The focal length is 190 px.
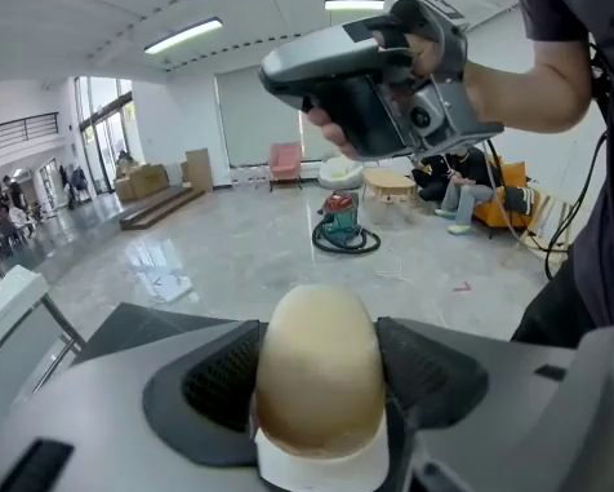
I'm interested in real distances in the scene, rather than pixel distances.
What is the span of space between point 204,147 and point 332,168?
2.93 metres

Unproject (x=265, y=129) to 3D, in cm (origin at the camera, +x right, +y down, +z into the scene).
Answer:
(-89.8, -241.5, 360.5)

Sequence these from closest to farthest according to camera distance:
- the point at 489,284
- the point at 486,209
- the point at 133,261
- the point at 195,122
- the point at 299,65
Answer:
the point at 299,65
the point at 489,284
the point at 486,209
the point at 133,261
the point at 195,122

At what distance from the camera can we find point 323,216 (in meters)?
2.43

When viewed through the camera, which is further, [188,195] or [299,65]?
[188,195]

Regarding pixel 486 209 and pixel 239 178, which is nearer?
pixel 486 209

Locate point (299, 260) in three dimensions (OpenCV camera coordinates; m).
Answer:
(-0.062, 0.126, 1.710)

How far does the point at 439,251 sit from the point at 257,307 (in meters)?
1.60

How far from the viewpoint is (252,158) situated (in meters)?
3.95

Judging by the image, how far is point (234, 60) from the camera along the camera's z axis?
2.72 meters

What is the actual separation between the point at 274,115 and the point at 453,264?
13.034 ft

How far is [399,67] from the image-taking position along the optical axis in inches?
3.97

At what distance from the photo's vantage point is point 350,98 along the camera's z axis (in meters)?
0.12

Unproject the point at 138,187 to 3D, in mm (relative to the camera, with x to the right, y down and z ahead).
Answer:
(-3704, -1185, 3393)

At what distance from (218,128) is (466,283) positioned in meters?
4.80

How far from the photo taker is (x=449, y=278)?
4.177ft

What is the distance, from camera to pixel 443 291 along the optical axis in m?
1.19

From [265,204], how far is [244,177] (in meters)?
1.41

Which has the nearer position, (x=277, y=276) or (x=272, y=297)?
(x=272, y=297)

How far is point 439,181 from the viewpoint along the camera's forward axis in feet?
7.53

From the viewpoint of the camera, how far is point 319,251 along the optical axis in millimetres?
1793

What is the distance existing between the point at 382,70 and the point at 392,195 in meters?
2.13

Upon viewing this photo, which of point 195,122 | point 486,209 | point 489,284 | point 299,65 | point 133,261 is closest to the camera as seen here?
point 299,65
